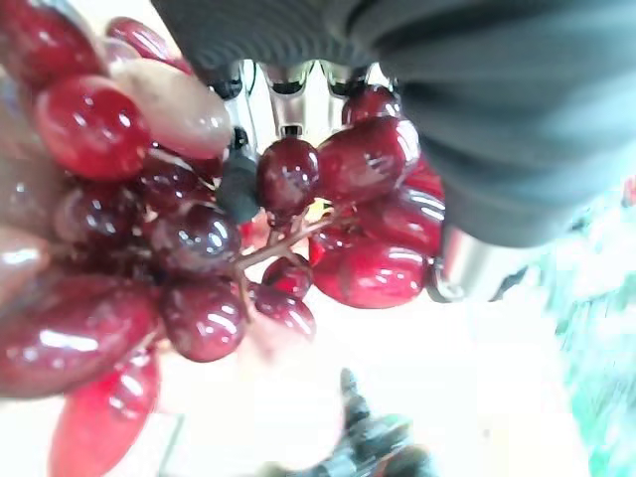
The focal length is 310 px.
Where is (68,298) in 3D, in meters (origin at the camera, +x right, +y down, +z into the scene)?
(-0.061, 0.010, 0.074)

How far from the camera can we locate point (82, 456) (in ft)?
0.28

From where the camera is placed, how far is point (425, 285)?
0.11 meters

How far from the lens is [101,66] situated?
8.8cm

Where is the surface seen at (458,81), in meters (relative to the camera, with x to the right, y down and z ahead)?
(0.021, -0.027, 0.049)

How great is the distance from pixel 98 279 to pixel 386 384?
0.27m

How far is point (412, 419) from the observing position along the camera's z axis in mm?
287

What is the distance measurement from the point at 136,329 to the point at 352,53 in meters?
0.09

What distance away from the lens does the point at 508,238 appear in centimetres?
6.8

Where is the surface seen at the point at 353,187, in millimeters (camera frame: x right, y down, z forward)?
(9, -23, 104)

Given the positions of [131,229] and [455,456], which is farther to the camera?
[455,456]

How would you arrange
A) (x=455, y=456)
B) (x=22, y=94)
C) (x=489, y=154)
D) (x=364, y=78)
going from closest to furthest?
(x=489, y=154)
(x=22, y=94)
(x=364, y=78)
(x=455, y=456)

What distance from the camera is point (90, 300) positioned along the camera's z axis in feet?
0.25

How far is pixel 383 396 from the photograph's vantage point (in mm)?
284

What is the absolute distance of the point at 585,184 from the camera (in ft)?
0.17

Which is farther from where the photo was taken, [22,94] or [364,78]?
[364,78]

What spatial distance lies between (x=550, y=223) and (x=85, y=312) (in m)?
0.10

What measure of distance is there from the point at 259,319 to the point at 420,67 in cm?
9.1

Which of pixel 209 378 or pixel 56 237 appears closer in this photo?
pixel 56 237

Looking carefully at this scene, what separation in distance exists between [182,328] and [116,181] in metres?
0.05

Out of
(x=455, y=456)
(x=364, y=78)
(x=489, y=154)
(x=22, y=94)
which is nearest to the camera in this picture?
(x=489, y=154)

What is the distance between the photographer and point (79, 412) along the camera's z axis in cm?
8.5

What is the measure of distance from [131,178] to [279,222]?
0.158 ft
